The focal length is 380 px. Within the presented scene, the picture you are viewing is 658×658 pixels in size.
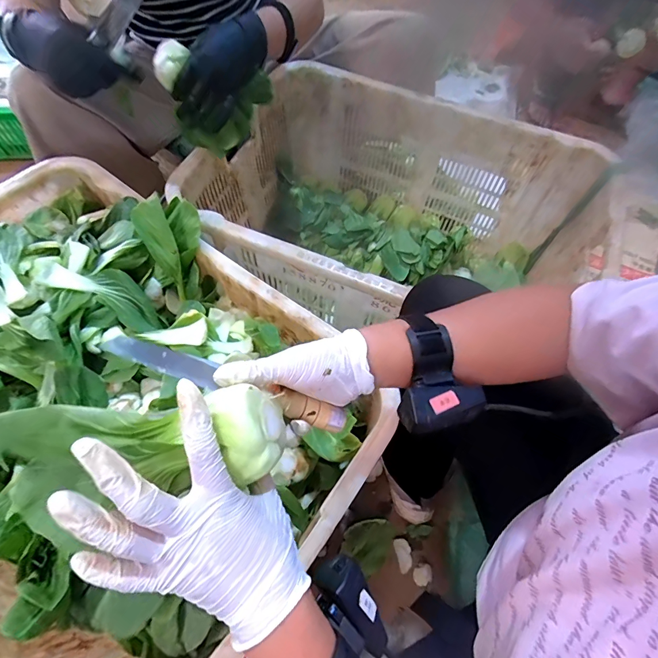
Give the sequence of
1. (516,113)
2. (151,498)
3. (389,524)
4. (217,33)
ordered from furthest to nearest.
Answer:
(516,113)
(389,524)
(217,33)
(151,498)

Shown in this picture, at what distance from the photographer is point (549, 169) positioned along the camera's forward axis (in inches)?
28.45

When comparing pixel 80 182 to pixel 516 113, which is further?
pixel 516 113

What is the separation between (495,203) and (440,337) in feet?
2.144

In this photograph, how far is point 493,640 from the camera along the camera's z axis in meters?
0.283

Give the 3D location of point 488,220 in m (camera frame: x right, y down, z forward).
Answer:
(0.370, -0.253, 0.885)

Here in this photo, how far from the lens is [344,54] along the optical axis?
81.3 cm

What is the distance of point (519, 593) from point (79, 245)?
621 millimetres

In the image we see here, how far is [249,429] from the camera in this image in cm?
25.4

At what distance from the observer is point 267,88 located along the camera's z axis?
58.4 centimetres

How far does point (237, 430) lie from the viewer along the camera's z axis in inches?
9.93

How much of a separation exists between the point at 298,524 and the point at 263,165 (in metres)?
0.694

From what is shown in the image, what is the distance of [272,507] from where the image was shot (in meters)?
0.272

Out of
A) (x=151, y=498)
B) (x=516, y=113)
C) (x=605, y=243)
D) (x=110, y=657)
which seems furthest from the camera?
(x=516, y=113)

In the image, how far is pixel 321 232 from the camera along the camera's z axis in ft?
2.971

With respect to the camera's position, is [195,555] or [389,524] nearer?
[195,555]

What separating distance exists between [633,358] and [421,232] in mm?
646

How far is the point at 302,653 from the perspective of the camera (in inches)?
9.29

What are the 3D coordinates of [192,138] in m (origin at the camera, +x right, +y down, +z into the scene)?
(-0.214, -0.298, 0.596)

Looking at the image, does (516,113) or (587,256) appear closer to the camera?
(587,256)

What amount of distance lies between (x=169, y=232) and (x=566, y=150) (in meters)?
0.685

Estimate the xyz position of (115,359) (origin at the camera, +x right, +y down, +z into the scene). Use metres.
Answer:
(-0.303, 0.044, 0.541)

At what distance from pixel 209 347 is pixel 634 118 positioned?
3.748ft
